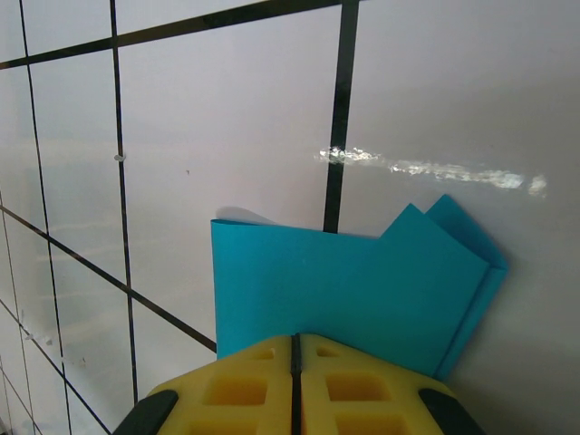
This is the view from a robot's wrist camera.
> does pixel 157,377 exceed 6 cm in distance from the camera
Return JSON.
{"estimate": true}
